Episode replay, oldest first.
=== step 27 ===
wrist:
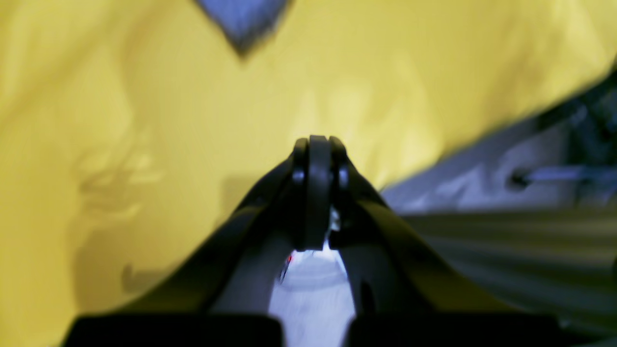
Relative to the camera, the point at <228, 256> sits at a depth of 6.2 cm.
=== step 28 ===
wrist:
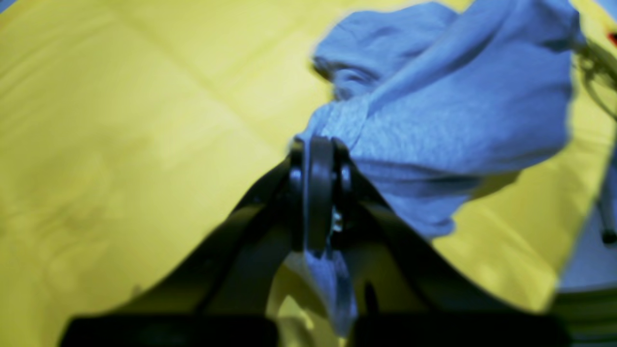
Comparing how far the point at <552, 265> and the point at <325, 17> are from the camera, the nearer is the point at <552, 265>.
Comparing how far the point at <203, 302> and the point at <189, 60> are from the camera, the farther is the point at <189, 60>.
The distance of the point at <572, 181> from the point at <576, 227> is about 5.6 cm.
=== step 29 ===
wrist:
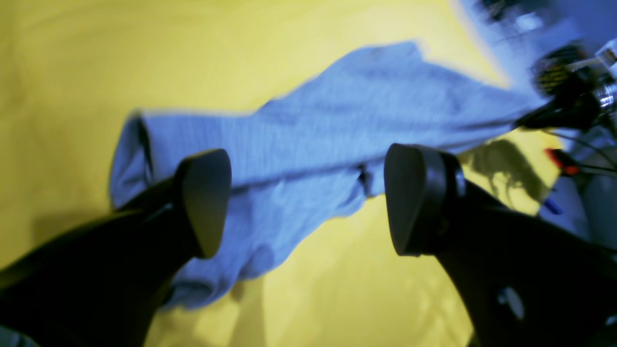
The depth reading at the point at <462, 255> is 7.2 cm.
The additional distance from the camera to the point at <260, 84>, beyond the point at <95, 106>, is 9.4 cm.
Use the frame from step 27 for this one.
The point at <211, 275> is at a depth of 5.6 cm.
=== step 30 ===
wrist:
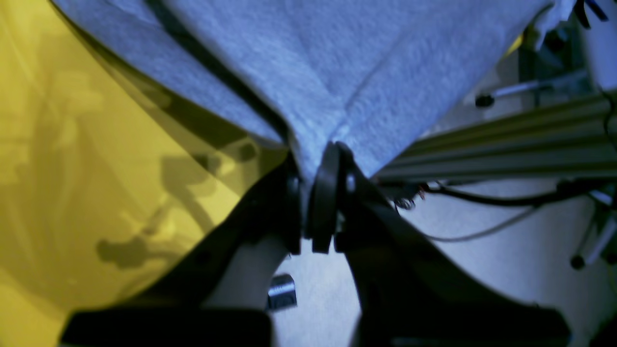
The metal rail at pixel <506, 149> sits 30.0 cm from the camera.
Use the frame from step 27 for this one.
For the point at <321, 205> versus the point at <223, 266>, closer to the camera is the point at <223, 266>.
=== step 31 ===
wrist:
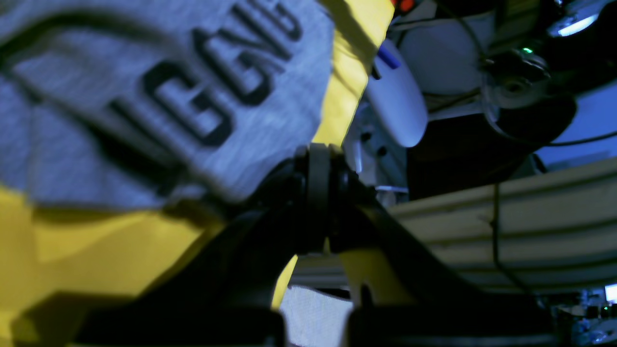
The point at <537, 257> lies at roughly 15.7 cm from the camera.
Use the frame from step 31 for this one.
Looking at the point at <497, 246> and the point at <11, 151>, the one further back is the point at <497, 246>.
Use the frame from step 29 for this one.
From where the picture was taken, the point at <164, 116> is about 25.7 cm away.
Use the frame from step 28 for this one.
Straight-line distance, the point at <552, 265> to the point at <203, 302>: 33.4 cm.
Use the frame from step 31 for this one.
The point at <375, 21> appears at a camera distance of 42.3 cm.
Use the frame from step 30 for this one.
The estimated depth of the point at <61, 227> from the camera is 19.3 cm.
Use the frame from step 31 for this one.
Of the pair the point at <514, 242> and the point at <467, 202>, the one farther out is the point at <467, 202>.
